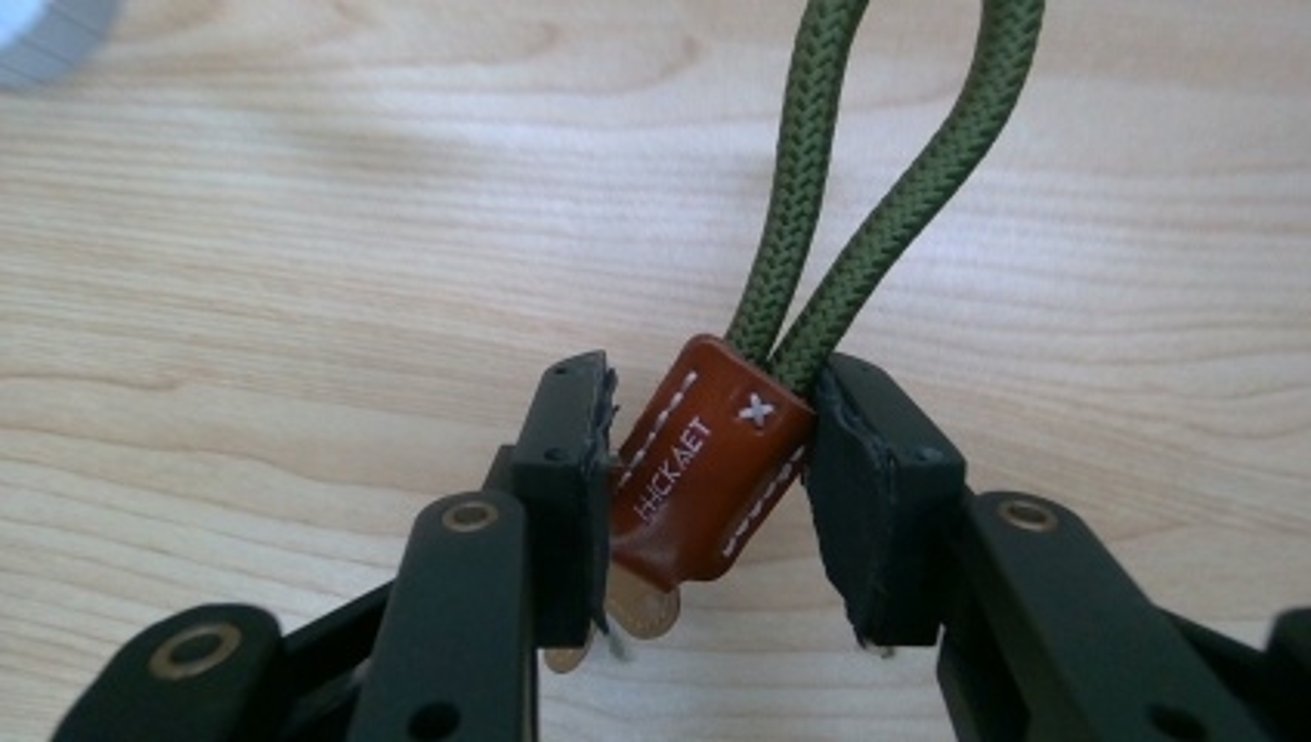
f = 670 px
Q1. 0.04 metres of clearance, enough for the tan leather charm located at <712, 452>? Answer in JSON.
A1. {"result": true}

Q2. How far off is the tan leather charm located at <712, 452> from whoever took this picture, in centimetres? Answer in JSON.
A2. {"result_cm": 9.0}

